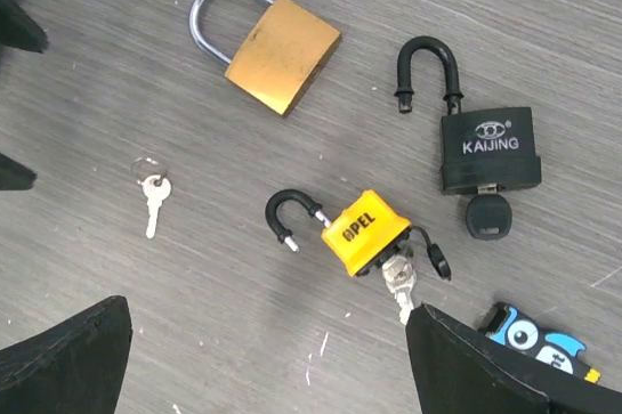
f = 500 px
Query: From the viewpoint of someone looking back toward the camera, is the padlock at (276, 64) right of the small silver key at (155, 185)?
Result: no
Query: If y grows downward from the top of the photo, does the small silver key at (155, 185) have a bigger y than the padlock at (276, 64)?
Result: yes
Query: If the picture were mirrored top-to-bottom, would the small silver key at (155, 185) then sit nearer the top edge than the padlock at (276, 64)?
Result: yes
Query: If the arm jogs its gripper a bit to the left in the camera image, does that move it toward or away from the small silver key at (155, 185)?
Result: toward
